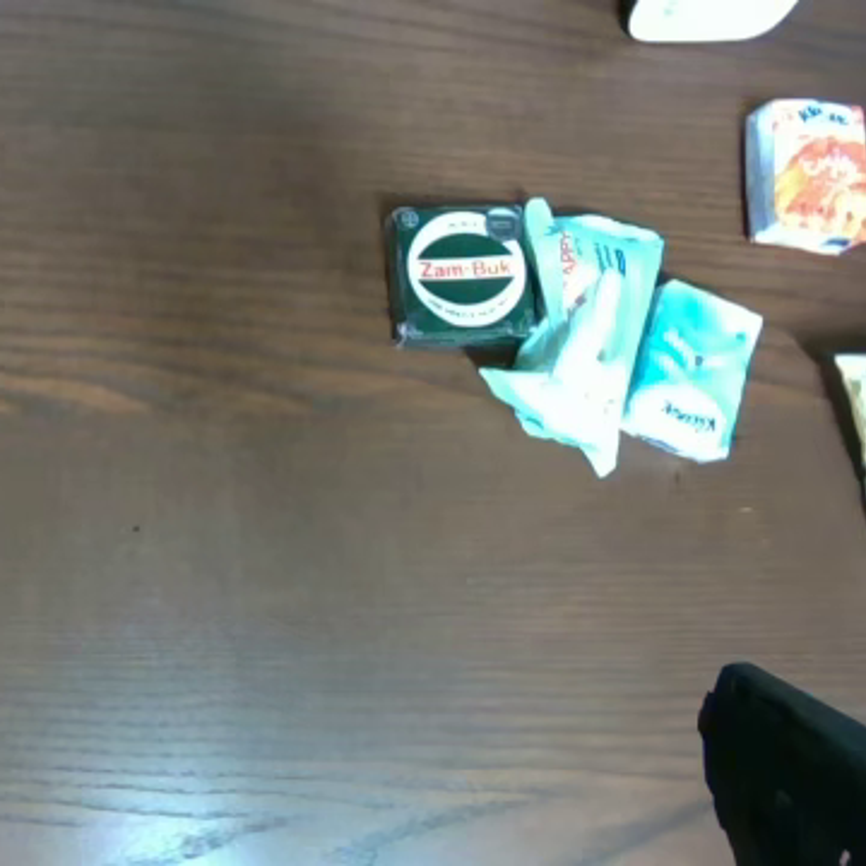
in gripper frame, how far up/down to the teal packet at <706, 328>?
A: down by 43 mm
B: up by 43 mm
A: down by 43 mm
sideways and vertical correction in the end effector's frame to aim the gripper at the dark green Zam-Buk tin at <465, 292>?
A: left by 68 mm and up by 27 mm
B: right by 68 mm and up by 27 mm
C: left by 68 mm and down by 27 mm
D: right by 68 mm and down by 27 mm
D: right by 68 mm and down by 27 mm
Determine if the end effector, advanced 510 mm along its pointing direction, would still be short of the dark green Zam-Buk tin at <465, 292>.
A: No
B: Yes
A: No
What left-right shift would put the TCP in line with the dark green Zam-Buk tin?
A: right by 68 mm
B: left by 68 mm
A: right by 68 mm
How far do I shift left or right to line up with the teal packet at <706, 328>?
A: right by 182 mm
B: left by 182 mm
A: right by 182 mm
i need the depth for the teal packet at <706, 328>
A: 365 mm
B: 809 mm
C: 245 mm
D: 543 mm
A: 365 mm
